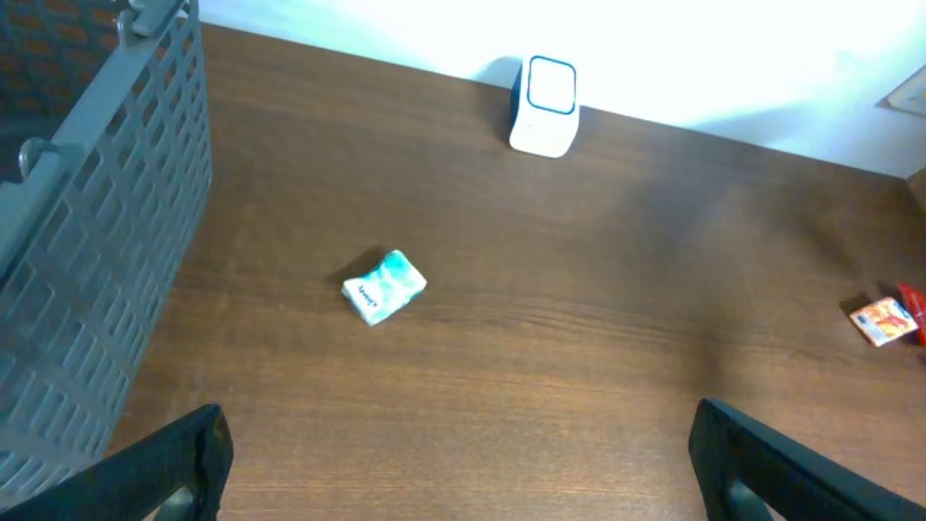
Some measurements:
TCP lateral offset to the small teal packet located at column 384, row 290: Left: 8.3cm
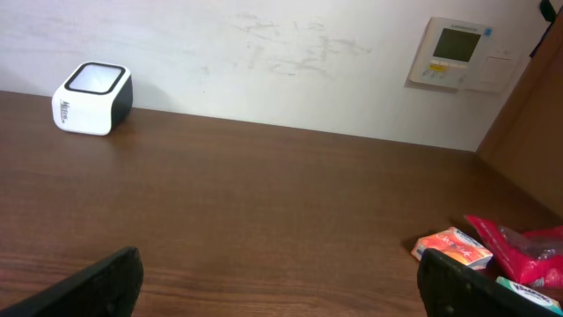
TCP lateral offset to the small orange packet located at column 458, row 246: Right: 21.5cm
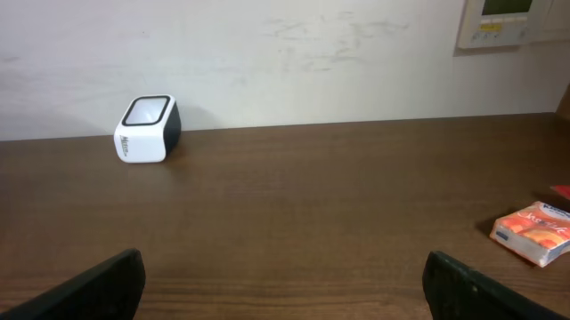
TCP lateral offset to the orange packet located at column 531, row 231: Right: 25.3cm
